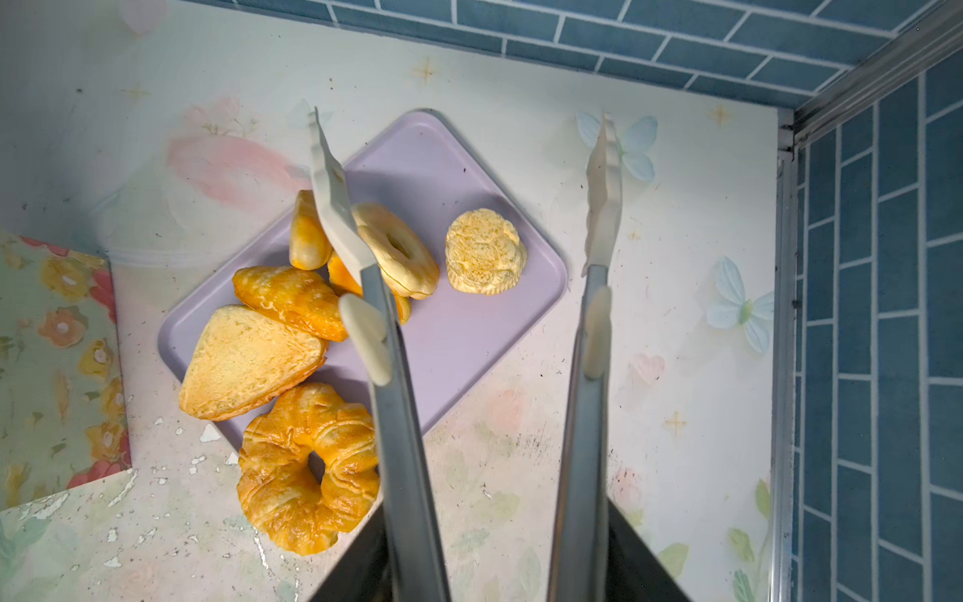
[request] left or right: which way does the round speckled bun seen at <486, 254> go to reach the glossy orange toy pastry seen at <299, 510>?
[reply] left
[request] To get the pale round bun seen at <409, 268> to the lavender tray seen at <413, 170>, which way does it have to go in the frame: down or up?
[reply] up
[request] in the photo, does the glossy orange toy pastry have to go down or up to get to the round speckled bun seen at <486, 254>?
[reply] up
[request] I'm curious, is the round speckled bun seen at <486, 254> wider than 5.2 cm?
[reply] yes
